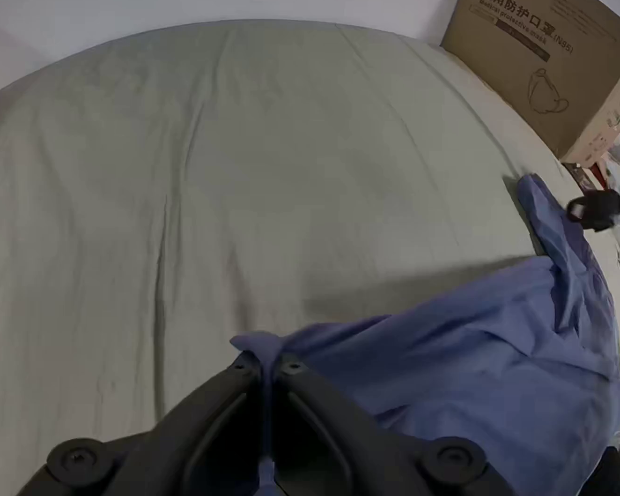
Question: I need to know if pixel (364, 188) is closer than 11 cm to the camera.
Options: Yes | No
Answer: No

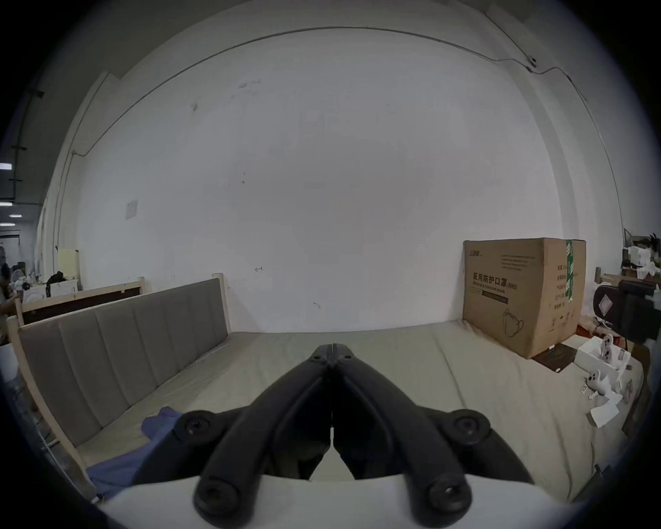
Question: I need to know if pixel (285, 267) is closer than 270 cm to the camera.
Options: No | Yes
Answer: Yes

